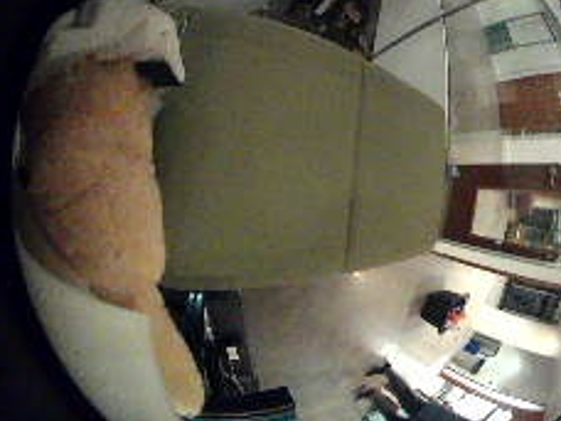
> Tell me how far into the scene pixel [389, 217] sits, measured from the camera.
The z-distance from the camera to pixel [389, 217] is 574 mm.
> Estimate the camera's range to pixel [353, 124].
Pixel [353, 124] has a depth from the camera of 478 mm.
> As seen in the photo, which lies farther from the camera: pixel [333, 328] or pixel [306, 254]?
Depth comparison of pixel [333, 328] and pixel [306, 254]: the farther is pixel [333, 328].
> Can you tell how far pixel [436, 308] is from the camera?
In camera coordinates, pixel [436, 308] has a depth of 1300 mm.
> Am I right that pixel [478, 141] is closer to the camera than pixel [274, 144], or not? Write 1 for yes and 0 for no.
0
